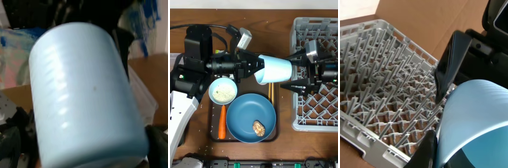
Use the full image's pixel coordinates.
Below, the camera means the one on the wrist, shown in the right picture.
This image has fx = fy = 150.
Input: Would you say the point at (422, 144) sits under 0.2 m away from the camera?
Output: Yes
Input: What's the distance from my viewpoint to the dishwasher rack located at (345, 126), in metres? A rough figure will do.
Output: The camera sees the dishwasher rack located at (345, 126) at a depth of 0.35 m.
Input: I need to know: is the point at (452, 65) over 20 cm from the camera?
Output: No
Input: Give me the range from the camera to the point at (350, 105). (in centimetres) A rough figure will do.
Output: The point at (350, 105) sits 43 cm from the camera.
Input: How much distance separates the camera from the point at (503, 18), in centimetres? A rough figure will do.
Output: Measured from the camera, the point at (503, 18) is 14 cm away.
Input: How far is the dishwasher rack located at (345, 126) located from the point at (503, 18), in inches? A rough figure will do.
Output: The actual distance between the dishwasher rack located at (345, 126) and the point at (503, 18) is close to 14 in.
